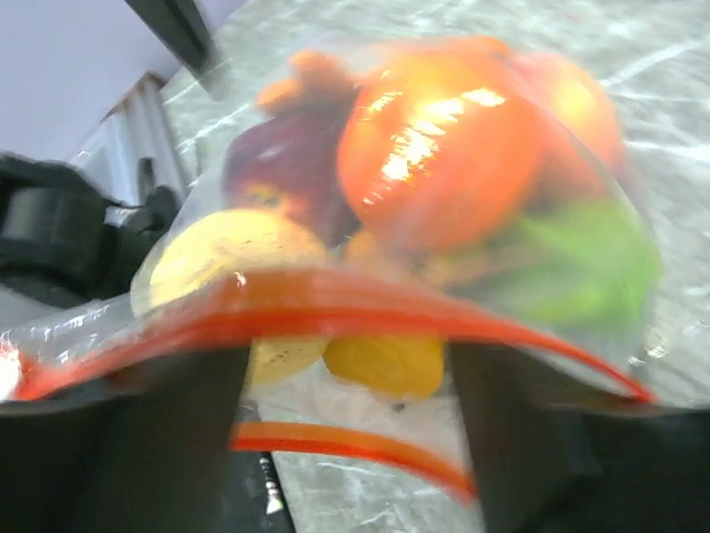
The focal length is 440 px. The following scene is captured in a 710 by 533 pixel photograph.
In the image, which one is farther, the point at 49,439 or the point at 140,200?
the point at 140,200

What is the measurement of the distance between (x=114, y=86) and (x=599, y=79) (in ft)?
1.758

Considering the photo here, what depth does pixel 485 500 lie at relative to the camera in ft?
0.278

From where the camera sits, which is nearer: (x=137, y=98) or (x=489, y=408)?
(x=489, y=408)

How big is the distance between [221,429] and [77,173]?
0.284 m

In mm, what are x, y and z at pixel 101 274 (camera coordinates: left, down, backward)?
(192, 8, -317)

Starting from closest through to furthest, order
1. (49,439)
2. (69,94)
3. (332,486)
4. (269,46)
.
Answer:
(49,439)
(332,486)
(269,46)
(69,94)

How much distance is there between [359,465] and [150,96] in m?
0.486

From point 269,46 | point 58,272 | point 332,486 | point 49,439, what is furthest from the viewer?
point 269,46

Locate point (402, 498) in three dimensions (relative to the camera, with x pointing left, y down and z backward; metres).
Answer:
(-0.021, 0.127, -0.236)

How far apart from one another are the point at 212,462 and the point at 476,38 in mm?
312

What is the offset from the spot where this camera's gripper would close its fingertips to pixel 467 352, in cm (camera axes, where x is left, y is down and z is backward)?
(-3.0, 0.3, 4.5)

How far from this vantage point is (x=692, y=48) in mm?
231

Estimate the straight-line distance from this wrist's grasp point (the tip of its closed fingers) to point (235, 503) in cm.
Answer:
21.1

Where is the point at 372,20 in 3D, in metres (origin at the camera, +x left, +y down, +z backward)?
(-0.008, -0.205, -0.365)

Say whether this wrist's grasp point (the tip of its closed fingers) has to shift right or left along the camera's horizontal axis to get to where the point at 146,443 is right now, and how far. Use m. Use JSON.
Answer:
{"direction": "left", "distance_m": 0.029}

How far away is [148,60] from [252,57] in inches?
7.09

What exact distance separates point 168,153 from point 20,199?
20.3 cm

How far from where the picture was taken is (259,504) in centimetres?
27.7

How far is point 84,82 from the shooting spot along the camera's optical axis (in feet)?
1.688

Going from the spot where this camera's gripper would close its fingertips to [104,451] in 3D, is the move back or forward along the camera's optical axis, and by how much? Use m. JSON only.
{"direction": "back", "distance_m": 0.091}

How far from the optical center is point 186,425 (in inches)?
3.31

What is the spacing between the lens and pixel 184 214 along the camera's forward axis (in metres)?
0.413

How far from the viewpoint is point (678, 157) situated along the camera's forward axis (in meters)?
0.219

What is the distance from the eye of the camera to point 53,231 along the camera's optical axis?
0.909ft

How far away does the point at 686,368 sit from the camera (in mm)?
192

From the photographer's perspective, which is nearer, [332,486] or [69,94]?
[332,486]
